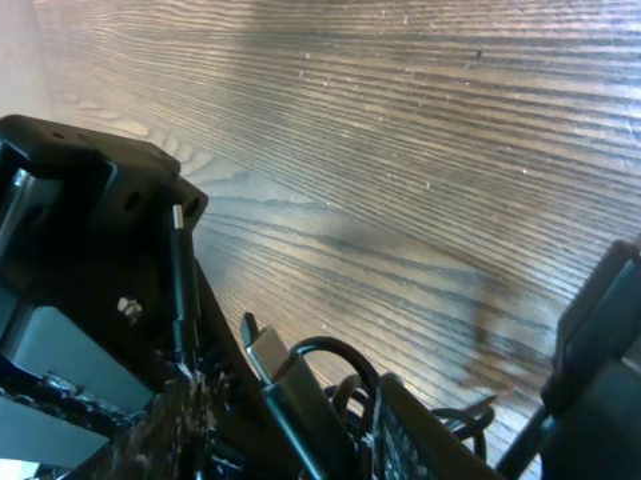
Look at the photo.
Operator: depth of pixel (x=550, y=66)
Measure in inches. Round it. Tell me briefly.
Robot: Pixel (x=550, y=66) is at a depth of 6 in.
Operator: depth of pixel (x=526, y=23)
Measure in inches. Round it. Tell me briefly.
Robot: Pixel (x=526, y=23) is at a depth of 6 in.
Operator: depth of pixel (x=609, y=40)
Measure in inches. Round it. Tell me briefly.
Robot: Pixel (x=609, y=40) is at a depth of 5 in.
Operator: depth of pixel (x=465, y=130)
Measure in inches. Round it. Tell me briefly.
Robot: Pixel (x=465, y=130) is at a depth of 7 in.
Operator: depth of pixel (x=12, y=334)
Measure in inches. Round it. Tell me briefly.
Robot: Pixel (x=12, y=334) is at a depth of 4 in.
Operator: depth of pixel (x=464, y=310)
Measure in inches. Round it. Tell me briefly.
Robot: Pixel (x=464, y=310) is at a depth of 8 in.
